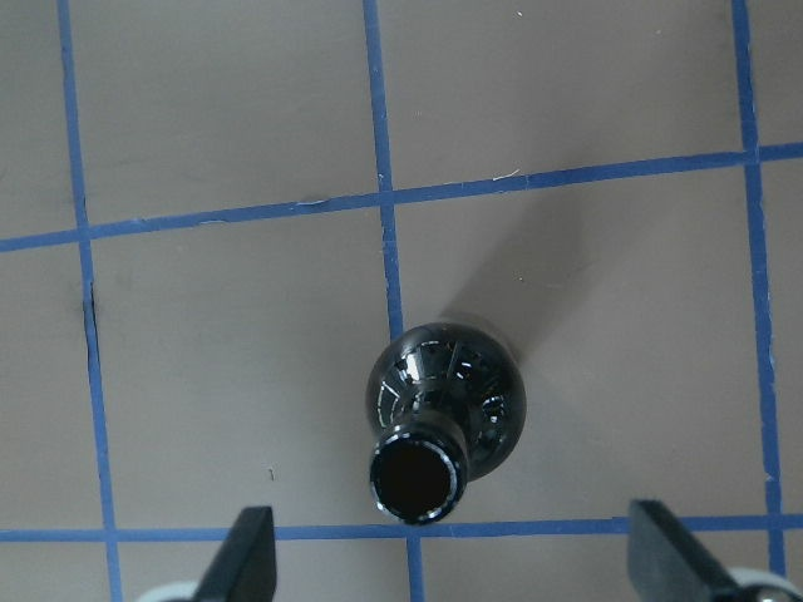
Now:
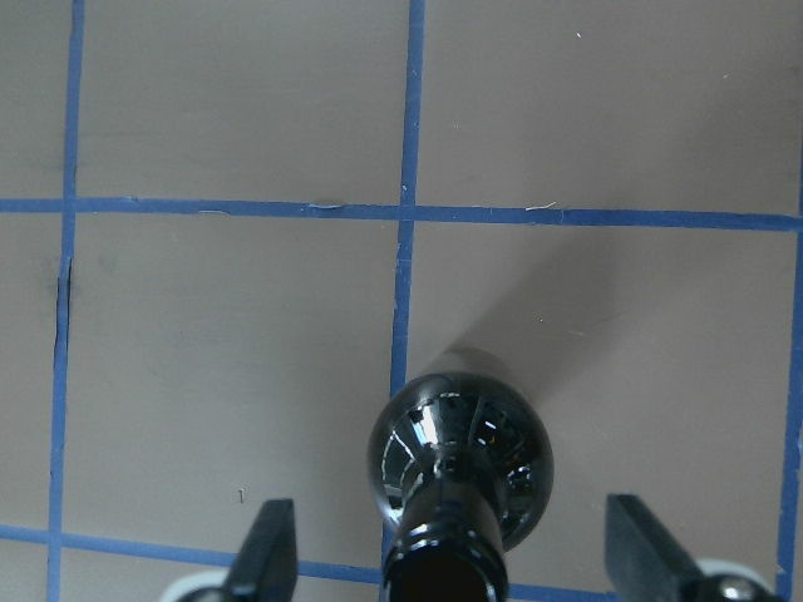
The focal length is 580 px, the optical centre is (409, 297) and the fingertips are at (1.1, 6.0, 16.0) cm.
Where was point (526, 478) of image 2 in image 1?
[500, 406]
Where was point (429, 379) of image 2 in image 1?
[412, 332]
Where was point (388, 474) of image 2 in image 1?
[384, 421]
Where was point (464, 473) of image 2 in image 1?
[440, 403]
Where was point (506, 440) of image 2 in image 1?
[480, 376]
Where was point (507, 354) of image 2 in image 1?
[494, 313]
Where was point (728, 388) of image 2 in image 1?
[699, 316]
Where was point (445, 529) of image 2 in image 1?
[414, 426]
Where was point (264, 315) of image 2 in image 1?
[269, 309]
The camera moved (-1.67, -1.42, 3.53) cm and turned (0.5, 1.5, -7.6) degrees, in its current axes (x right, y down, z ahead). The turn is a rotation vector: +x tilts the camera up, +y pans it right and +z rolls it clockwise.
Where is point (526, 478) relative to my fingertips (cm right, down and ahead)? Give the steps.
Match in image 1: (500, 406)
Lens distortion: small
Corrected for the turn = (500, 406) rotated by (-0.5, -1.5, 7.6) degrees = (469, 421)
Parallax in x = 469 − 526 = -57 px
Pixels from centre = 469 − 409 = 60 px
Depth = (focal length × move right − pixels from centre × move ahead) / parallax = (580 × (-1.67) − 60 × 3.53) / (-57) = (-968.6 − 211.8) / (-57) = -1180.4 / (-57) = 20.7 cm
Right of the camera = (x − centre x) × depth / focal length = (526 − 409) × 20.7 / 580 = 4.2 cm
Down from the camera = (y − centre y) × depth / focal length = (478 − 297) × 20.7 / 580 = 6.5 cm
Offset = (right, down, depth) − fingertips = (4.2, 6.5, 20.7) − (1.1, 6.0, 16.0) = (3.1, 0.5, 4.7) cm
Would closing now pinch that exact spot? no
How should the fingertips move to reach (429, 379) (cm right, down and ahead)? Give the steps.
Match in image 1: (412, 332)
Lens distortion: small
Corrected for the turn = (412, 332) rotated by (-0.5, -1.5, 7.6) degrees = (392, 336)
Parallax in y = 336 − 379 = -43 px
Pixels from centre = 336 − 297 = 39 px
Depth = (focal length × move down − pixels from centre × move ahead) / parallax = (580 × (-1.42) − 39 × 3.53) / (-43) = (-823.6 − 137.67) / (-43) = -961.27 / (-43) = 22.4 cm
Right of the camera = (x − centre x) × depth / focal length = (429 − 409) × 22.4 / 580 = 0.8 cm
Down from the camera = (y − centre y) × depth / focal length = (379 − 297) × 22.4 / 580 = 3.2 cm
Offset = (right, down, depth) − fingertips = (0.8, 3.2, 22.4) − (1.1, 6.0, 16.0) = (-0.3, -2.8, 6.4) cm
Would closing now pinch that exact spot? no
